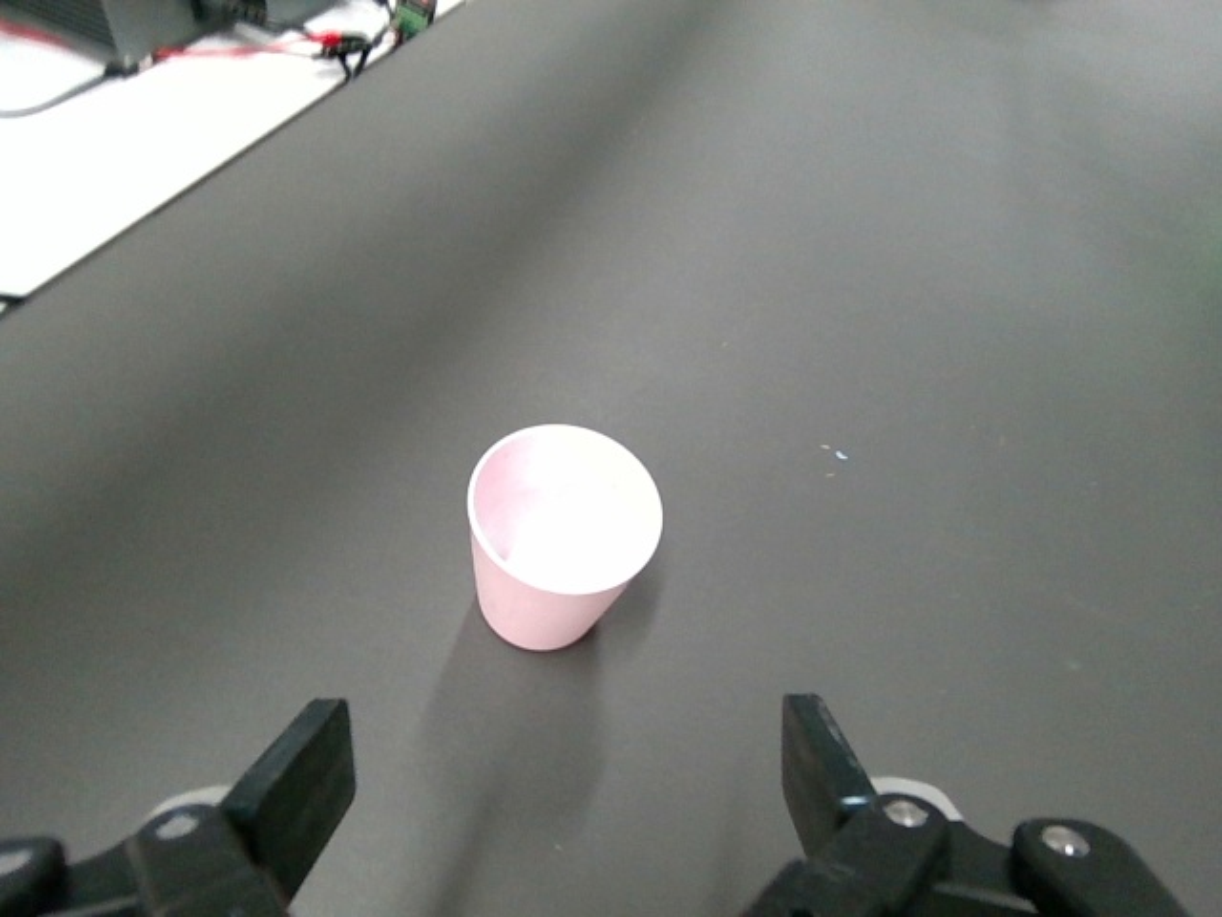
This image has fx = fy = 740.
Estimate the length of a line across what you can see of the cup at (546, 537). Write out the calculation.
Actual size ~ 7.4 cm
Opposite edges: (472, 546), (662, 525)
Size in the image = sqrt((662 - 472)**2 + (546 - 525)**2) = 191 px
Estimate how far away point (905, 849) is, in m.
0.10
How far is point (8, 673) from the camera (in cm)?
28.3
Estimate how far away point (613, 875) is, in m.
0.29
